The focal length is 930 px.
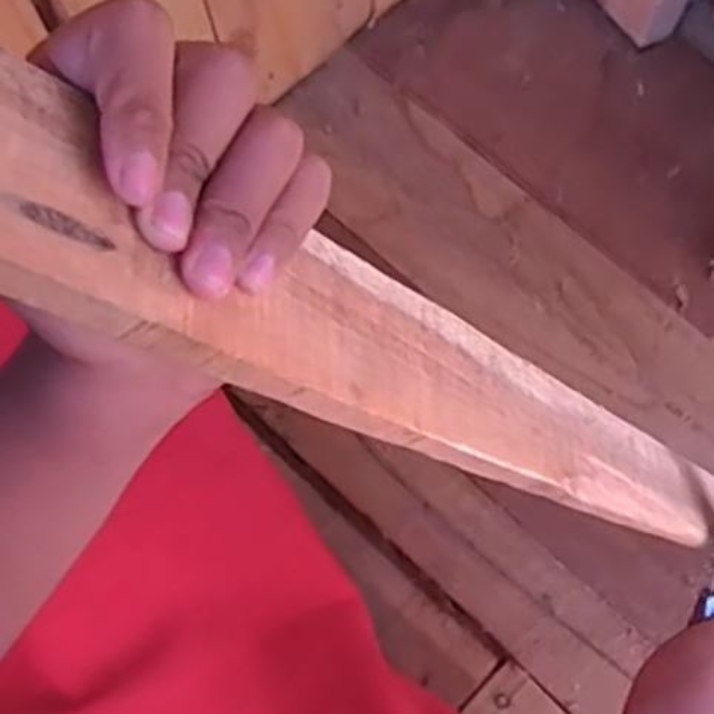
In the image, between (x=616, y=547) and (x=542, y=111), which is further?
(x=542, y=111)

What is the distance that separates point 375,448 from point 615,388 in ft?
0.59

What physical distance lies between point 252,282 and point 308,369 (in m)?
0.03

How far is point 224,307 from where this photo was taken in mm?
266

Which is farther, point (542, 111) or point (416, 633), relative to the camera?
point (542, 111)

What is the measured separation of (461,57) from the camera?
0.76m

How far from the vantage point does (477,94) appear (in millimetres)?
750

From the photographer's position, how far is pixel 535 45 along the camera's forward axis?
2.487ft

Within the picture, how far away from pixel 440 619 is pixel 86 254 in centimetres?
41.6

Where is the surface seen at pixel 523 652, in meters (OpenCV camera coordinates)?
(0.107, 0.191, 0.579)

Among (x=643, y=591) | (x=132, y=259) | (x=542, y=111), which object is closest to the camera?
(x=132, y=259)

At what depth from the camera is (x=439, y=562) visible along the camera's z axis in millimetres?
602

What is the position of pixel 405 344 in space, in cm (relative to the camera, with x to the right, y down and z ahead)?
(1.7, -0.4, 31.7)

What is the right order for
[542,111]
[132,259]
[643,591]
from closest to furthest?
[132,259] → [643,591] → [542,111]

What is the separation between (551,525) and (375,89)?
371mm

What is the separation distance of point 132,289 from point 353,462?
0.40 m

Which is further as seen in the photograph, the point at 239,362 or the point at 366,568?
the point at 366,568

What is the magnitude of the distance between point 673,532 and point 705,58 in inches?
20.08

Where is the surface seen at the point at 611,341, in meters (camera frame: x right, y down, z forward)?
(0.187, -0.012, 0.673)

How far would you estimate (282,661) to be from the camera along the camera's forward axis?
49.2 cm

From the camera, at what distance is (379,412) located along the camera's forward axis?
0.29 m

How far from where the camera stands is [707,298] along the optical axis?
68.1 centimetres

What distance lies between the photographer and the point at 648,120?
0.73 meters
